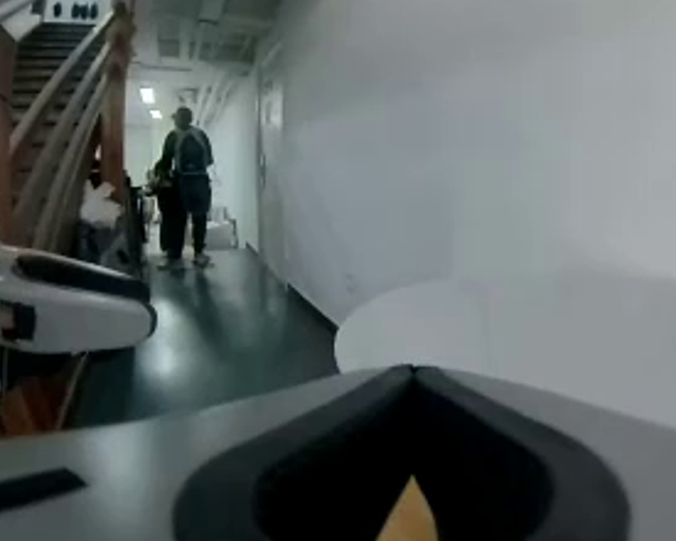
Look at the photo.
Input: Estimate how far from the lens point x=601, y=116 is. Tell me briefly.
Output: It's 0.61 meters away.
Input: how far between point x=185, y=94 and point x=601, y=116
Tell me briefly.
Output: approx 5.33 meters
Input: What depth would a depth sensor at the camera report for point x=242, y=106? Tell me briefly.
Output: The camera is 4.32 meters from point x=242, y=106.
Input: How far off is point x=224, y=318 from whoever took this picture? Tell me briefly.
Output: Looks like 2.64 meters.
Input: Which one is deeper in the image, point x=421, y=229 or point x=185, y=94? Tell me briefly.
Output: Point x=185, y=94 is deeper.
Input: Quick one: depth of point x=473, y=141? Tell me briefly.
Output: 1.00 meters.
